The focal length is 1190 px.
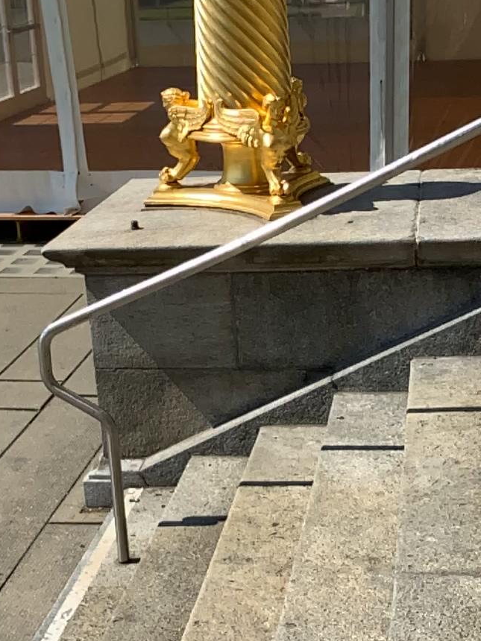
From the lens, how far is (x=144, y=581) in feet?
12.5

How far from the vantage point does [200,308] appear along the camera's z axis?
473 cm

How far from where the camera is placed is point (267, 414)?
469cm

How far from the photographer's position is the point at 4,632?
411 cm

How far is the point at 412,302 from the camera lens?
15.0ft

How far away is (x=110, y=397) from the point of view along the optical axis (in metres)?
4.89

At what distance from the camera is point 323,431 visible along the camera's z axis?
14.6 ft

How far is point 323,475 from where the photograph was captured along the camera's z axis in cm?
408
